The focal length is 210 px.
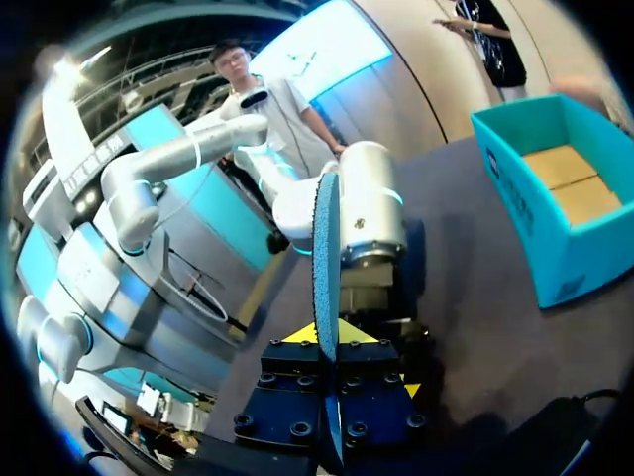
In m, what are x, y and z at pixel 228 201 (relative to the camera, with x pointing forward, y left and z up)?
(2.374, 1.299, 0.531)

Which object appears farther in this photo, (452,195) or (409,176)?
(409,176)

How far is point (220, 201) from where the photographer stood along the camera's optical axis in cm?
229.1

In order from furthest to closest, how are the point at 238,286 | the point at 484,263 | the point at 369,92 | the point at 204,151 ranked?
the point at 238,286, the point at 369,92, the point at 204,151, the point at 484,263

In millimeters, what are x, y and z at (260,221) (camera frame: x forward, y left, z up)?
(2695, 961, 300)

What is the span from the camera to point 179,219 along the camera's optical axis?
1867 mm

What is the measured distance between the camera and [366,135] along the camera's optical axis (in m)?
1.753

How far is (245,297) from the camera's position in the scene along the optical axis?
232.9 cm

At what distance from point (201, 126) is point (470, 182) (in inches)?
133.78

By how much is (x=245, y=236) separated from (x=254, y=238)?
12.9cm

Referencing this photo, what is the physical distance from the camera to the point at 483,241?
284mm

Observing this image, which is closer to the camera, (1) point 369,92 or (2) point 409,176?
(2) point 409,176

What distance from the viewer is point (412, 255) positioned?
371 mm

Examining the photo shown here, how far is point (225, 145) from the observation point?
1.525ft

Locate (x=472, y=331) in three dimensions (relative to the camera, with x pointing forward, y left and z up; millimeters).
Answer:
(211, -185, -116)

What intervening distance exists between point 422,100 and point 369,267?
5.396ft

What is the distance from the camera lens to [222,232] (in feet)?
7.427

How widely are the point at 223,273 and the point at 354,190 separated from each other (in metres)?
2.342

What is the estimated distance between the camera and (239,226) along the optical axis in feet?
8.028

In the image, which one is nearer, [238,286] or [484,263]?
[484,263]

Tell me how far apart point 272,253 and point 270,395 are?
2.784m

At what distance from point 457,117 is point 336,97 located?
3.458ft

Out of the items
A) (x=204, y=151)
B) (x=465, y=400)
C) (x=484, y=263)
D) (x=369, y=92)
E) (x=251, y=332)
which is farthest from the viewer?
(x=369, y=92)
